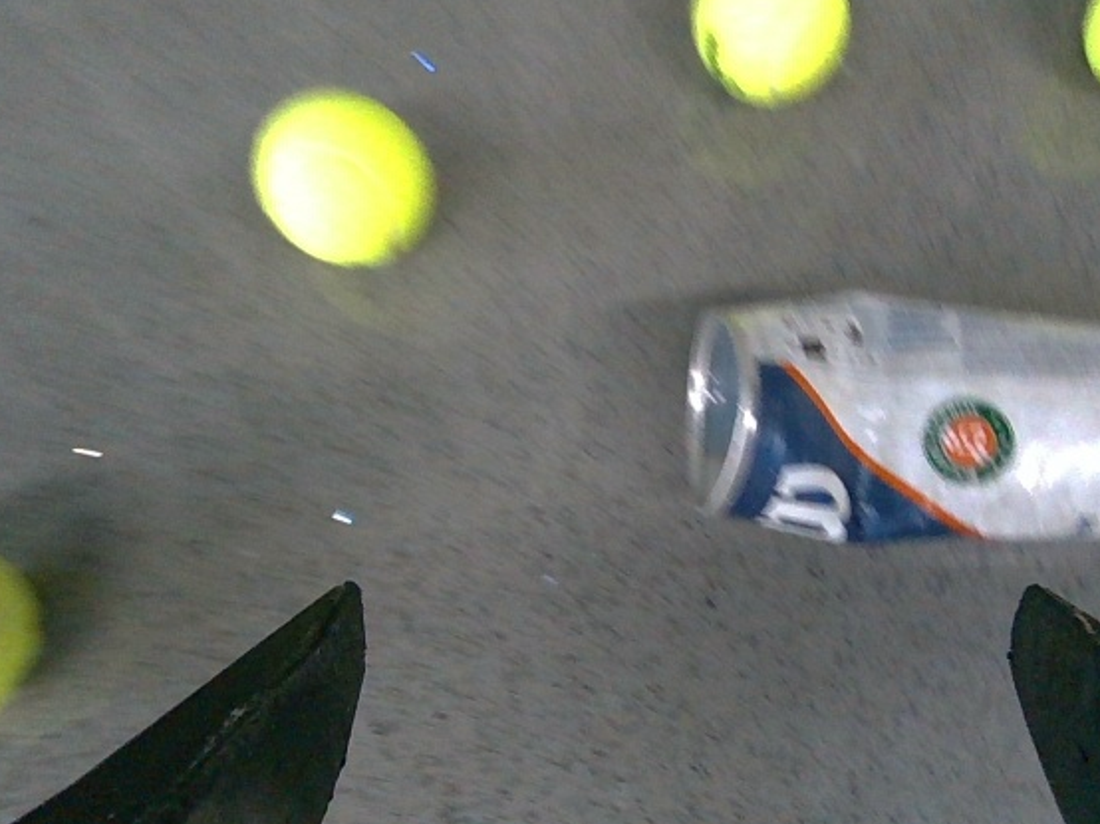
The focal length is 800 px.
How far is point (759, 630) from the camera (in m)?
0.29
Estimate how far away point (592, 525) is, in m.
0.30
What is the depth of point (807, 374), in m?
0.24
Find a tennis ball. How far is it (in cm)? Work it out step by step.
Position in the image: (771, 24)
Endpoints: (693, 35), (846, 35)
Apparent span = 846 - 693 = 153 px
Physical span ≈ 6.3 cm
Distance from the camera = focal length × physical span / apparent span = 800 × 6.3 / 153 = 32.9 cm
